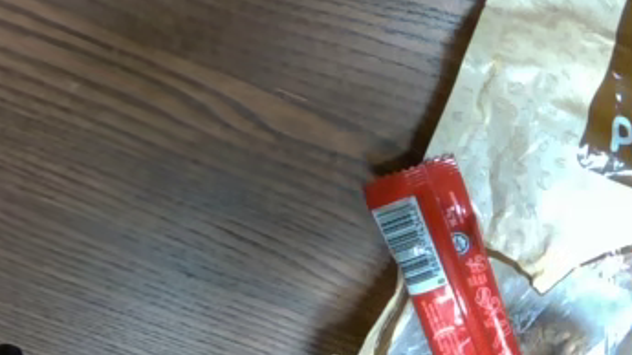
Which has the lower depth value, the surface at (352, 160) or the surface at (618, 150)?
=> The surface at (618, 150)
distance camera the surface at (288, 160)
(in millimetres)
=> 217mm
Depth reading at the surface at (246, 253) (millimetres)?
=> 229mm
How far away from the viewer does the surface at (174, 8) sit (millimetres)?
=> 203mm
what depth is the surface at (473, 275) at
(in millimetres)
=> 200mm
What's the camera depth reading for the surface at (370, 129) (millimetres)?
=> 213mm
